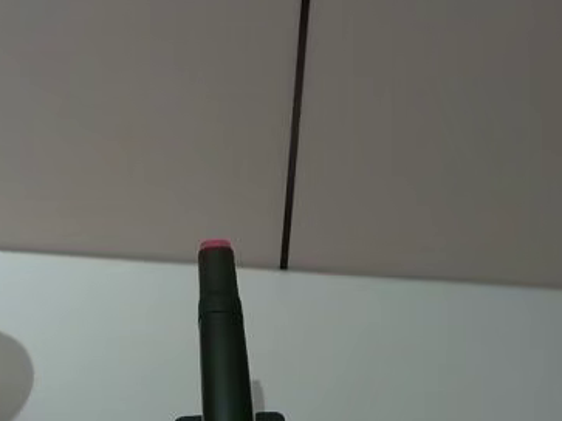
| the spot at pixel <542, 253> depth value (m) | 0.365 |
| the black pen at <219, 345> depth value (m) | 0.171 |
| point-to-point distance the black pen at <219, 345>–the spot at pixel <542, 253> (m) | 0.255 |
